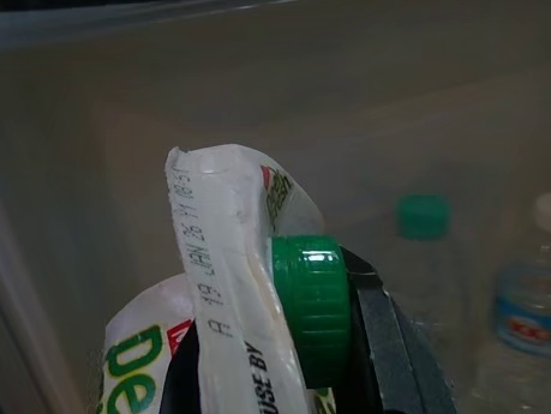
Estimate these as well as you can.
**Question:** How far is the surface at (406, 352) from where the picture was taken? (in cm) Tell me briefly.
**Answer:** From where the picture was taken, the surface at (406, 352) is about 7.0 centimeters away.

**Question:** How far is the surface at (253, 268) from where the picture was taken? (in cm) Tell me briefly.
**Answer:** From where the picture was taken, the surface at (253, 268) is about 7.1 centimeters away.

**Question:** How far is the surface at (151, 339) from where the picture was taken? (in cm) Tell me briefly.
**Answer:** From where the picture was taken, the surface at (151, 339) is about 11.0 centimeters away.

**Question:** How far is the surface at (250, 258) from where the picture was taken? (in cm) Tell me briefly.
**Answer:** From where the picture was taken, the surface at (250, 258) is about 7.2 centimeters away.

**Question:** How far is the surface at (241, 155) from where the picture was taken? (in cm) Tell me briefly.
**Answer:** From where the picture was taken, the surface at (241, 155) is about 9.3 centimeters away.

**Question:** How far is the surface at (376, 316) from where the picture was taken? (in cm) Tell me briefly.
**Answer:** From where the picture was taken, the surface at (376, 316) is about 7.4 centimeters away.

